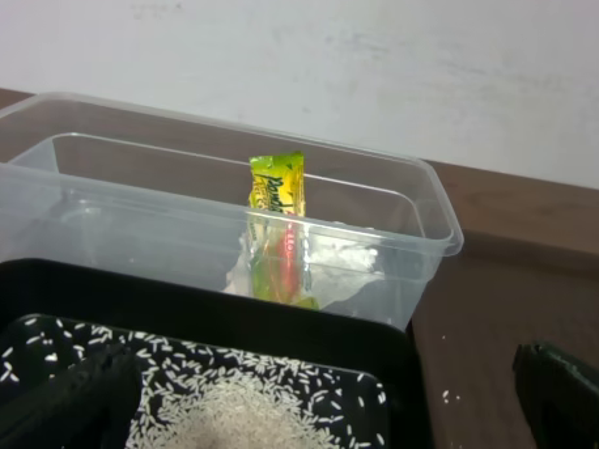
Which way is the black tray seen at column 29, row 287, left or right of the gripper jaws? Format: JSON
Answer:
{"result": "left"}
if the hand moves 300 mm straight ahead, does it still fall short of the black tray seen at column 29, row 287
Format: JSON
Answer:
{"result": false}
